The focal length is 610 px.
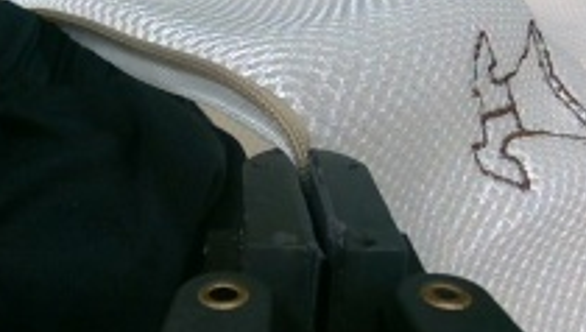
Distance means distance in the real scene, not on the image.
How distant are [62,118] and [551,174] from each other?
0.20 m

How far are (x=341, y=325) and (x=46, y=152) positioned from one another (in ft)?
0.28

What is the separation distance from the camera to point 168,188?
0.458 feet

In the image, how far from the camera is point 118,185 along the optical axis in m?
0.14

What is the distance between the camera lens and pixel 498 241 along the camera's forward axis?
0.786 ft

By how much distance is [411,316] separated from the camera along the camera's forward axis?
0.07 m

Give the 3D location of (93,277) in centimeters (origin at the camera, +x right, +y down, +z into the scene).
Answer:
(-3.9, 2.2, 11.5)

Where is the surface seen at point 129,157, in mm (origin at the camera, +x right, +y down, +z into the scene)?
(-40, -2, 146)

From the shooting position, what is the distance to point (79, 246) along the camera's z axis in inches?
4.73

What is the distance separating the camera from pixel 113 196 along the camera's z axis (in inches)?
5.33

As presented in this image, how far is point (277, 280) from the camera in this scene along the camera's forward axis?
0.261 ft

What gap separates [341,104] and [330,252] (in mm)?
117

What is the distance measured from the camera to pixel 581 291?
24.3cm

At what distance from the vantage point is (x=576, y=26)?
33.8 cm

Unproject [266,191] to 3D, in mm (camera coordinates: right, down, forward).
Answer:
(-4, 4, 96)

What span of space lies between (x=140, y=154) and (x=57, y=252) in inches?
1.44

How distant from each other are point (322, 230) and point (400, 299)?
20 mm
